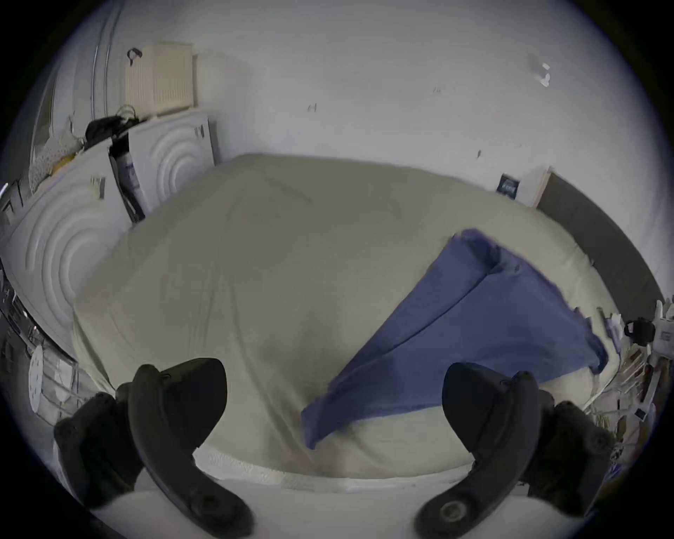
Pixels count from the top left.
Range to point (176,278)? About 0.297 meters from the camera.
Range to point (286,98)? About 0.779 meters from the camera.
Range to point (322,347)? About 0.238 meters from the camera.
